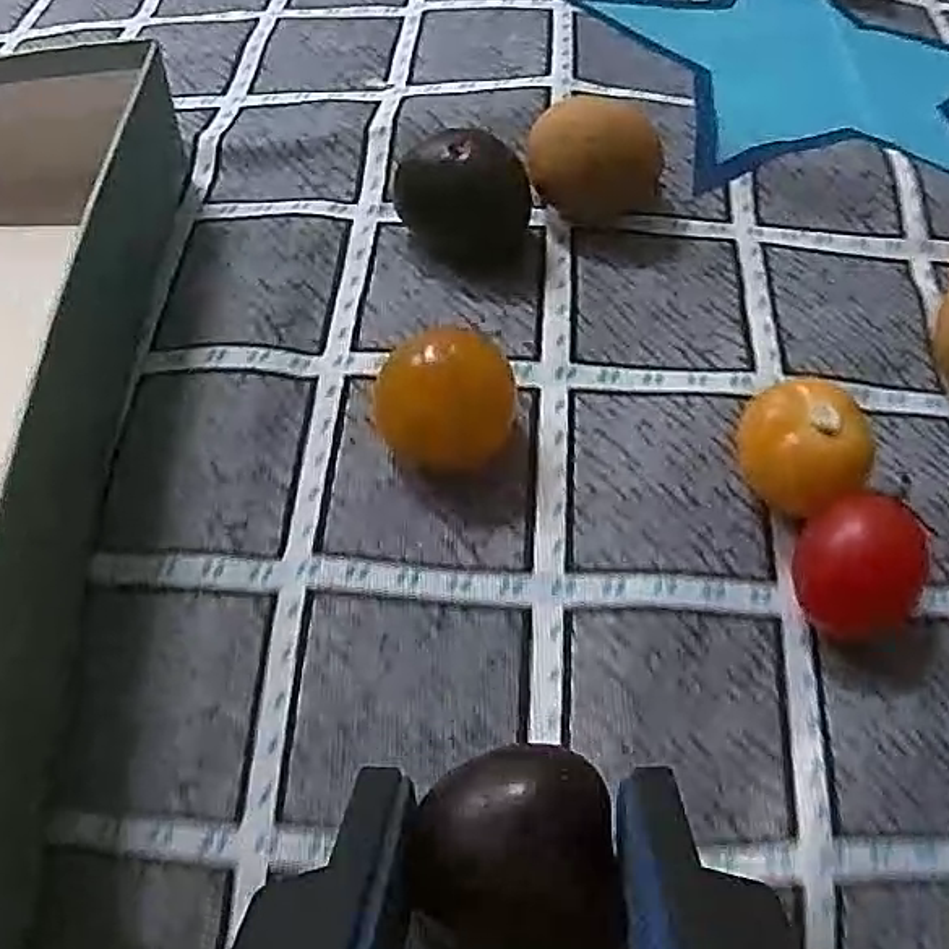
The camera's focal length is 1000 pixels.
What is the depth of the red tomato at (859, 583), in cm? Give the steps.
Real size: about 2.1 cm
Edges: (859, 493), (859, 638)
Apparent size = 638 - 493 = 145 px
Depth = focal length * real size / apparent size = 1000 * 2.1 / 145 = 14.5 cm
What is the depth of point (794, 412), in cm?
15.1
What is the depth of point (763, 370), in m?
0.18
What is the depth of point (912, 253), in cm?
19.9
